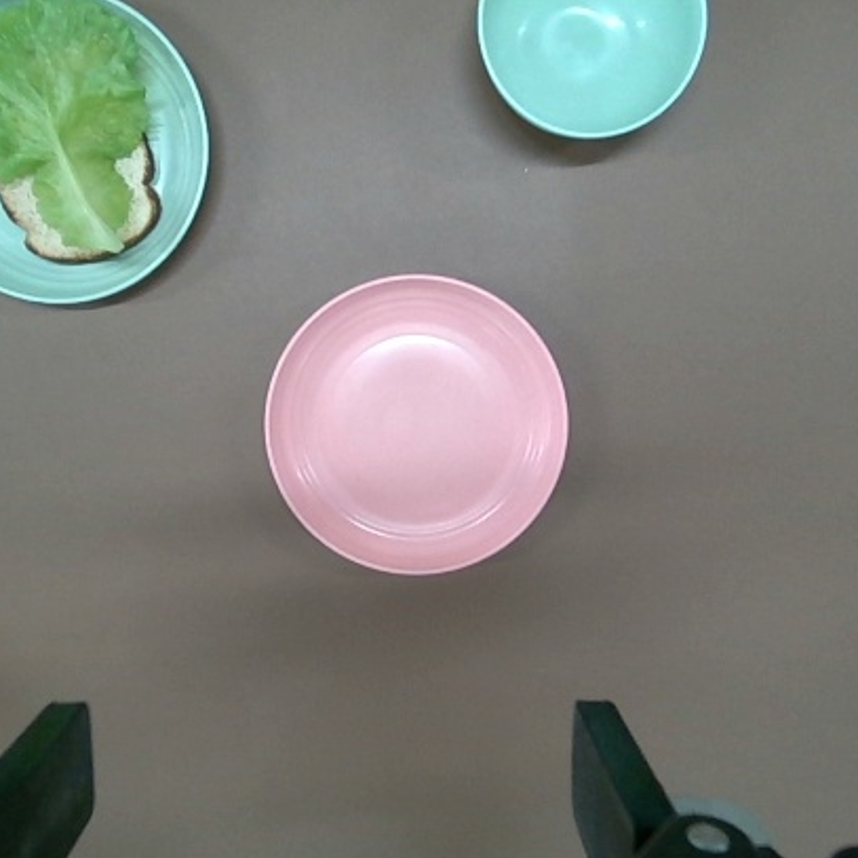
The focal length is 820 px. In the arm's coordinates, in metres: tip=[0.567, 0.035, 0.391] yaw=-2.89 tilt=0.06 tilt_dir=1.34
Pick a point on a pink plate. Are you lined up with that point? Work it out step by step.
Pink plate: at (414, 397)
Going straight down, the gripper lands at: (387, 421)
Error right in the picture ≈ 0.019 m
Error up in the picture ≈ 0.017 m
Picture right, in the arm's axes = (cos(yaw), sin(yaw)) = (cos(-2.89), sin(-2.89)) = (-0.969, -0.249)
Picture up, in the arm's axes = (-sin(yaw), cos(yaw)) = (0.249, -0.969)
Move = error right × picture right + error up × picture up = 0.019 × (-0.969, -0.249) + 0.017 × (0.249, -0.969) = (-0.014, -0.021) m
Goal = tip + move = (0.567, 0.035) + (-0.014, -0.021) = (0.553, 0.014) m
Length of the move = √((-0.014)² + (-0.021)²) = 0.025 m
Lined up (within 0.02 m)? 0.025 ≥ 0.02, so no
